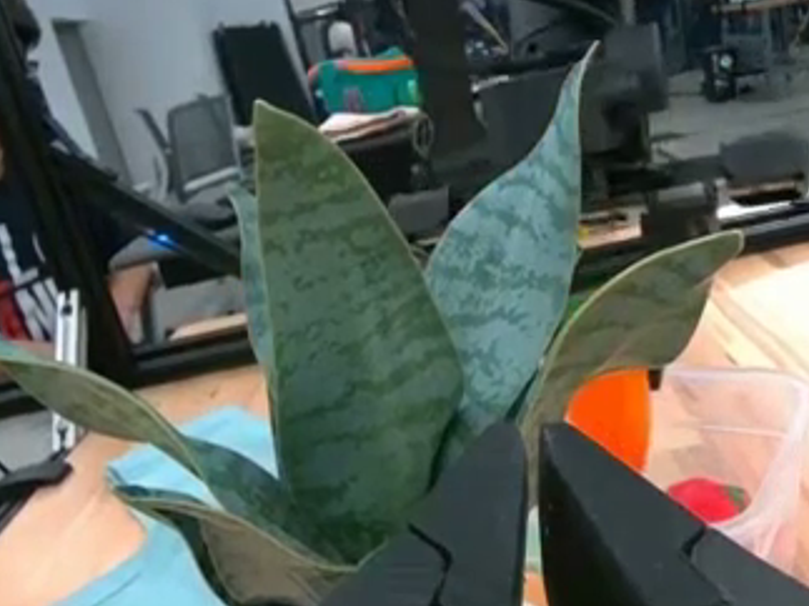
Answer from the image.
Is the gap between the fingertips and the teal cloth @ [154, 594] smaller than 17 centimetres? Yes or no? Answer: No.
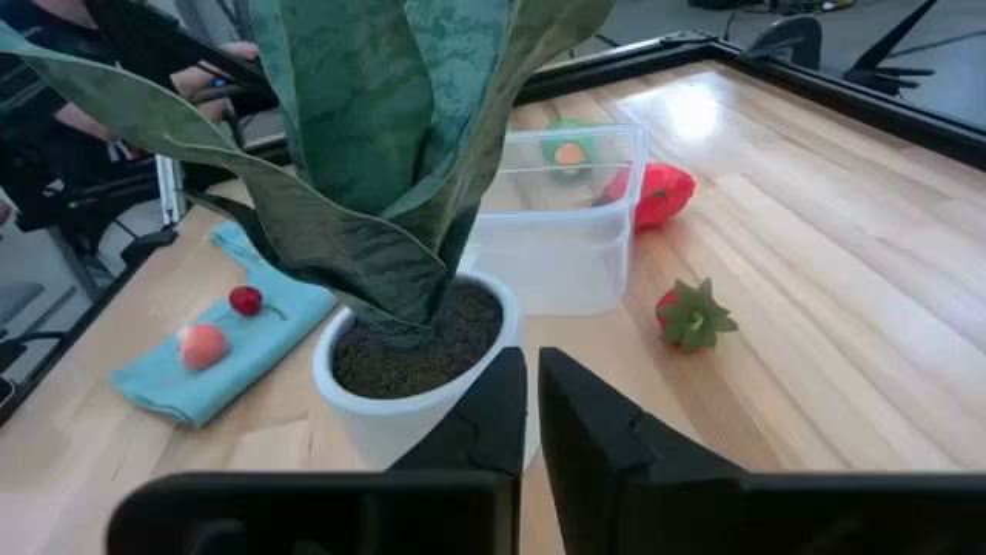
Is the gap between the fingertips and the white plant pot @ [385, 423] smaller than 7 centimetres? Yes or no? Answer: No.
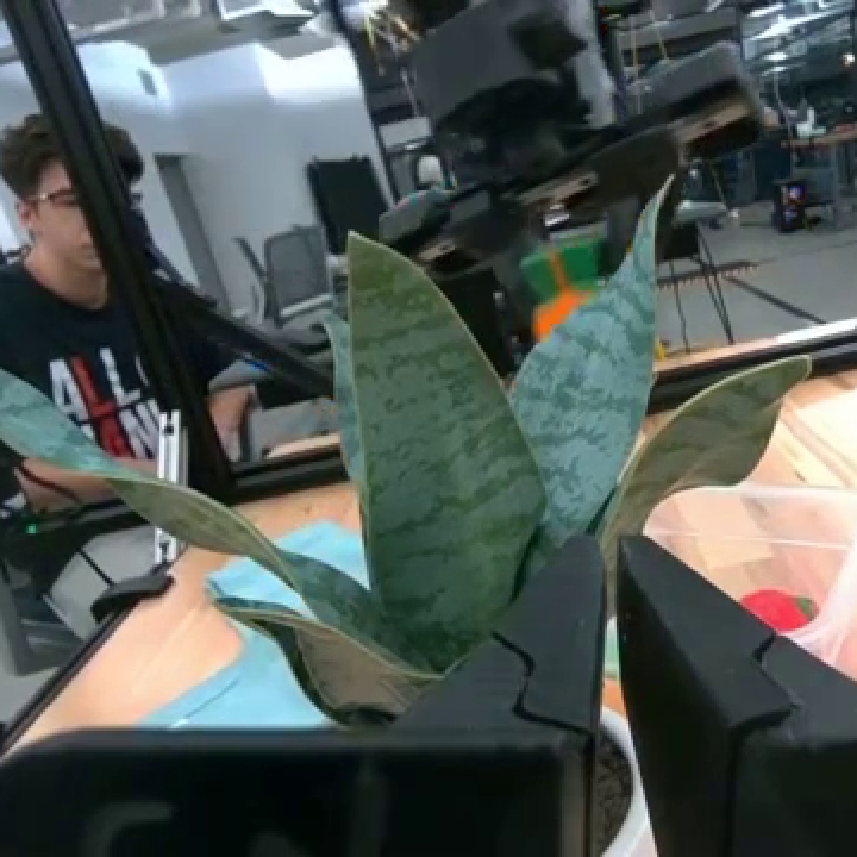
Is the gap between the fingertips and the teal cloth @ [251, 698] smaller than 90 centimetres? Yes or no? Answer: Yes.
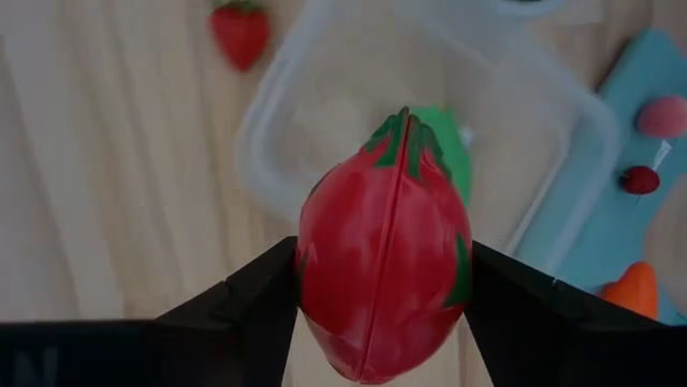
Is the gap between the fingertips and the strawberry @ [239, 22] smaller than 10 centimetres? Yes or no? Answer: No.
